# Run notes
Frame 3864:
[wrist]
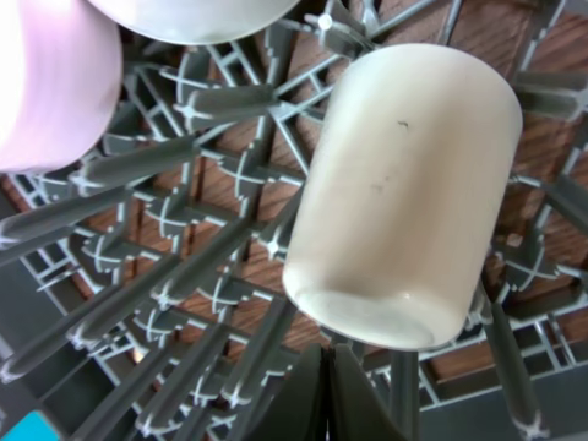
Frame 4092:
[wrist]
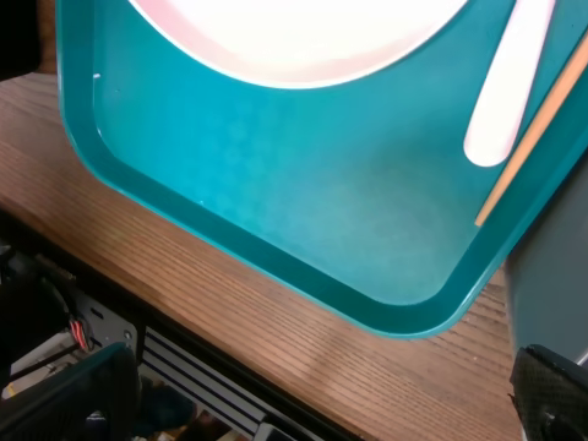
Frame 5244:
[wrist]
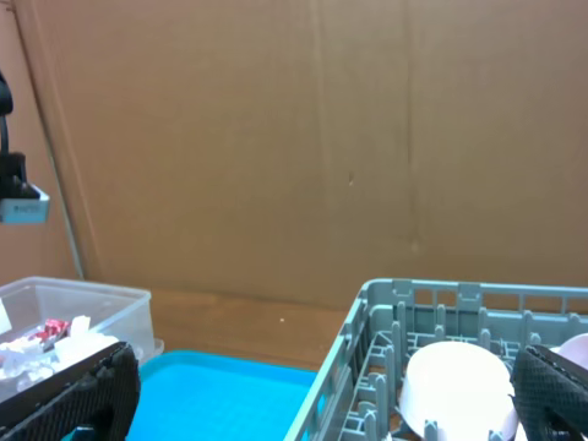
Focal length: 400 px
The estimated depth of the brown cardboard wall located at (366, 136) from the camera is sixty-two centimetres.
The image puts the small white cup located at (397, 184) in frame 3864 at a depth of eleven centimetres.
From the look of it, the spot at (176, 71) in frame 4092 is twenty-five centimetres from the camera.
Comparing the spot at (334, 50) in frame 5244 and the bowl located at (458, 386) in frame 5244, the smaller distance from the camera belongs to the bowl located at (458, 386) in frame 5244.
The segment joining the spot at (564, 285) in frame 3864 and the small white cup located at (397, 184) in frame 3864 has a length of fifteen centimetres.
